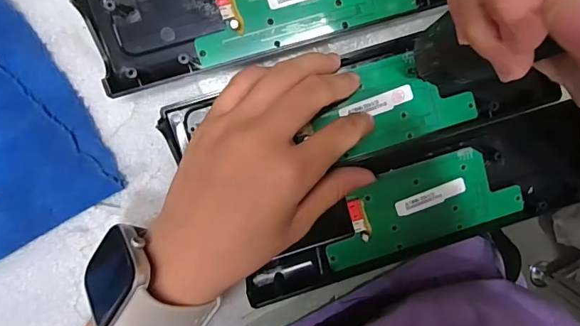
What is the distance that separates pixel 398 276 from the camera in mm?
379

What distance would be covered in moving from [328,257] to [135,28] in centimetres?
18.7

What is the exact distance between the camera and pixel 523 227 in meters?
1.141

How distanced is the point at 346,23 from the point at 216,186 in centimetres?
13.0

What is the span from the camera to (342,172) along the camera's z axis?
25.5 centimetres

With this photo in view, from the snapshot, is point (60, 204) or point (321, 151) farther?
point (60, 204)

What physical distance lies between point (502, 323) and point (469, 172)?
98mm

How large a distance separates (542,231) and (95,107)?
1194mm

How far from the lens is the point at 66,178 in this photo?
28.7cm

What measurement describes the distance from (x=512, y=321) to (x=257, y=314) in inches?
6.66

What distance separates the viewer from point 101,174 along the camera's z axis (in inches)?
11.22

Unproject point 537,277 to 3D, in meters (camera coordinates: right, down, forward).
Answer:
(0.682, 0.316, 1.098)

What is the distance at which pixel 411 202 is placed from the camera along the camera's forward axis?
0.276 meters

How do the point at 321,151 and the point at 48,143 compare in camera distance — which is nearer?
the point at 321,151

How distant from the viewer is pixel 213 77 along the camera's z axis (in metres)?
0.281

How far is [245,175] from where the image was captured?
207 mm

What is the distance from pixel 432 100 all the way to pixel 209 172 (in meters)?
0.148

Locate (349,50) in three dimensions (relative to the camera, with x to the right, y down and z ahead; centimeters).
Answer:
(4.0, -7.4, 27.4)

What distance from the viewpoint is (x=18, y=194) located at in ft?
0.946

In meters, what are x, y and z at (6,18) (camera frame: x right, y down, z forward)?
(-0.161, -0.084, 0.271)
